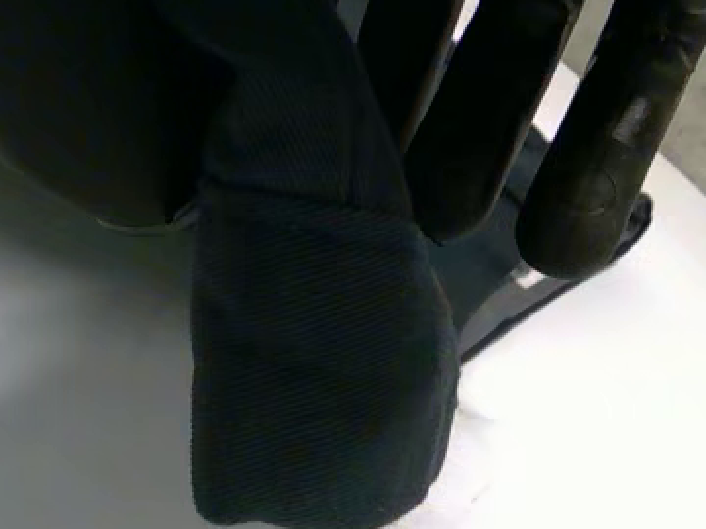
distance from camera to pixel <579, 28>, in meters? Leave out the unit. 0.682
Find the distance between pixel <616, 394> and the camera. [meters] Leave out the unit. 0.324
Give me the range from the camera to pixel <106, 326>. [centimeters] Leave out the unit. 19.3
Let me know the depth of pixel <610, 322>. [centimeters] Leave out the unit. 36.9
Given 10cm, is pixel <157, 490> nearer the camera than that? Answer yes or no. no
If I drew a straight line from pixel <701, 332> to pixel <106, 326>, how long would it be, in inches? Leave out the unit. 13.6
